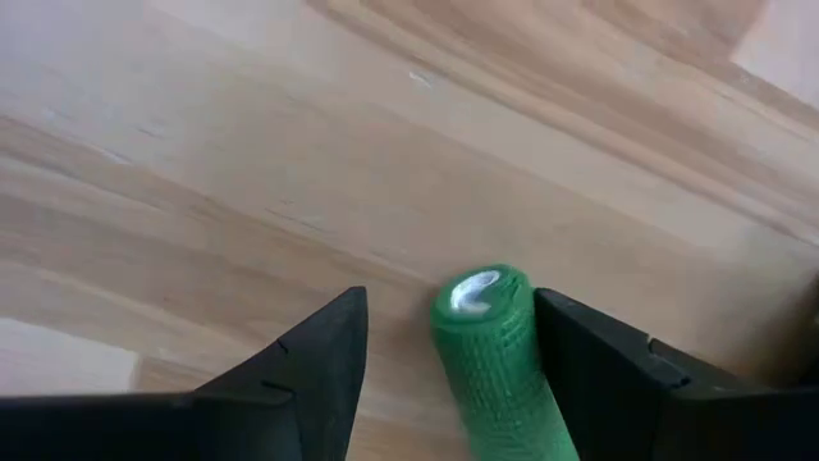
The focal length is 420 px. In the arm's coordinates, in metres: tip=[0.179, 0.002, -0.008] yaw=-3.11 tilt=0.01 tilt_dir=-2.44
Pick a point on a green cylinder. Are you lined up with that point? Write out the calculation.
Green cylinder: pixel (493, 352)
Spot straight below the gripper: (458, 304)
Gap right in the image ~ 0.007 m
Gap up in the image ~ -0.003 m
Image right, in the arm's axes = (cos(yaw), sin(yaw)) = (cos(-3.11), sin(-3.11)) = (-1.000, -0.032)
Image up, in the arm's axes = (-sin(yaw), cos(yaw)) = (0.032, -1.000)
Move = gap right * image right + gap up * image up = 0.007 * (-1.000, -0.032) + (-0.003) * (0.032, -1.000) = (-0.007, 0.003) m
Target = tip + move = (0.179, 0.002) + (-0.007, 0.003) = (0.172, 0.005) m
Distance to move = sqrt((-0.007)**2 + 0.003**2) = 0.008 m
Lined up (within 0.02 m)? 0.008 < 0.02, so yes
